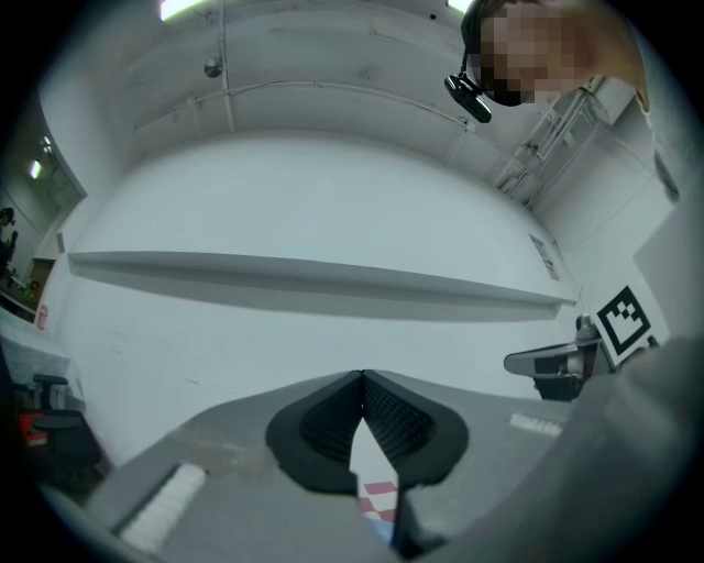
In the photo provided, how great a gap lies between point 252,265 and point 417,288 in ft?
2.459

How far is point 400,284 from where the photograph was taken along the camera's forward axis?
0.740 metres

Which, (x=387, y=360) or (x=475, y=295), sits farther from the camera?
(x=475, y=295)

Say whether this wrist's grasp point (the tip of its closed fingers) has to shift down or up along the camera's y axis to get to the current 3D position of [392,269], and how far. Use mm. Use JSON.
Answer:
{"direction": "up", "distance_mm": 110}

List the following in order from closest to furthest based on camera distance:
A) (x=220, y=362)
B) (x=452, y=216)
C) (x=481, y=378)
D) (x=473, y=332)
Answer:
(x=220, y=362)
(x=481, y=378)
(x=473, y=332)
(x=452, y=216)

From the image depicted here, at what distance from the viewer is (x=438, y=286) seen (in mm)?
750

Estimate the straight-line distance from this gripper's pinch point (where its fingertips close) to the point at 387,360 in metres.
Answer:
0.592

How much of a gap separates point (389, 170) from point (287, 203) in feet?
2.665

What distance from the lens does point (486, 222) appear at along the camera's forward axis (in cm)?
102.6

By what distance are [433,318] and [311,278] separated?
0.606 meters

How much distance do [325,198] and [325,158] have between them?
0.510 meters

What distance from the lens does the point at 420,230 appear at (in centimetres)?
78.9

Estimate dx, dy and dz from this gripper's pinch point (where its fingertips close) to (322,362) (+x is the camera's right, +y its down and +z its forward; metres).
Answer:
(-0.128, 0.240, 0.475)

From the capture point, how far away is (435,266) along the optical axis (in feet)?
2.261

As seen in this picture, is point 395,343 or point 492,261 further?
point 492,261

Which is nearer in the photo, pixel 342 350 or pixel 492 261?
pixel 342 350

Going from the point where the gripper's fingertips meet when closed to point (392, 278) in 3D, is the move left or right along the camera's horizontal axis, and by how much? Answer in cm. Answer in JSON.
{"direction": "right", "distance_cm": 15.2}

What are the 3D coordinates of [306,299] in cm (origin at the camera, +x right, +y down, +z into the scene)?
(-20.5, 6.4, 68.6)

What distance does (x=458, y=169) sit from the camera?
1.490 meters

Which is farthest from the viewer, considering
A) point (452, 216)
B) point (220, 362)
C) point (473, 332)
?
point (452, 216)

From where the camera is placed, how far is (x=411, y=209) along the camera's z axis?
0.864 metres

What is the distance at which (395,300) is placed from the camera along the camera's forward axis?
2.501ft

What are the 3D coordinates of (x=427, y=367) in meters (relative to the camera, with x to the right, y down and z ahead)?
(0.313, 0.360, 0.639)

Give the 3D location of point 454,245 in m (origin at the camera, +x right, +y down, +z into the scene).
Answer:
(0.531, -0.206, 0.791)

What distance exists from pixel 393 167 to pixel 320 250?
3.302 feet

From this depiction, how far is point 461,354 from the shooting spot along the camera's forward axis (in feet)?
2.268

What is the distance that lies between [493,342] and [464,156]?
1961 millimetres
